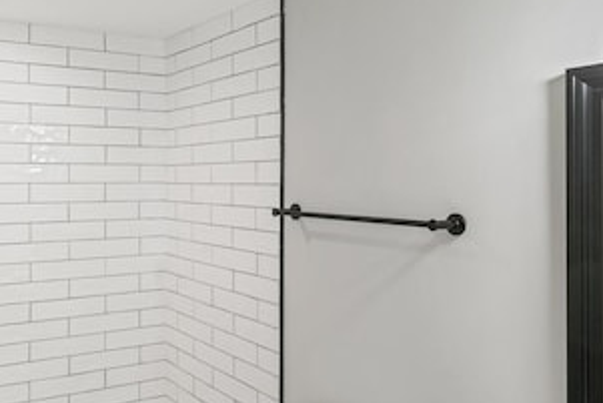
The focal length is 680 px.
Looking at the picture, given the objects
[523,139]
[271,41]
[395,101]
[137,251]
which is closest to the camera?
[523,139]

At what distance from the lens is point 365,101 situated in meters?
2.01

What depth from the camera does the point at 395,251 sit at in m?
1.90

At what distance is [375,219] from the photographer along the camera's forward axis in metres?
1.89

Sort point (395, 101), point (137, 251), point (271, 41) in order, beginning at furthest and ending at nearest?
point (137, 251) → point (271, 41) → point (395, 101)

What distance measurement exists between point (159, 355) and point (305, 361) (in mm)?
1074

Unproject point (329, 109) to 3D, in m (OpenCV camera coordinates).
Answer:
(0.08, -0.28, 2.14)

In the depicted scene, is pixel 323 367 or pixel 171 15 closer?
pixel 323 367

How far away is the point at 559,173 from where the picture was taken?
5.02ft

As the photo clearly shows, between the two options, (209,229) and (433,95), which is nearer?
(433,95)

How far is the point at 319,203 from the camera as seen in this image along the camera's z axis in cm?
218

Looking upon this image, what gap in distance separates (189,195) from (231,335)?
0.67m

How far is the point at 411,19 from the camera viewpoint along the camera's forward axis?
1879 mm

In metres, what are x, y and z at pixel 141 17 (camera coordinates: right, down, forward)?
(-0.64, -0.72, 2.68)

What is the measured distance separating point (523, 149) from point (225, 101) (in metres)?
1.34

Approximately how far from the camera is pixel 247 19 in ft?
8.25

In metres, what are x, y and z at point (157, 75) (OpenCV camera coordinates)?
(-0.66, -0.57, 3.06)

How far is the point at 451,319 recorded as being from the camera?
5.68 ft

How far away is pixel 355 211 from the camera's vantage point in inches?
80.3

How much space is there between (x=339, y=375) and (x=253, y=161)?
2.76 ft

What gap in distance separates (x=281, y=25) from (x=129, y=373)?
1.66 m

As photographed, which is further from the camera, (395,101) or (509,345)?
(395,101)

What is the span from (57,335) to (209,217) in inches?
32.7
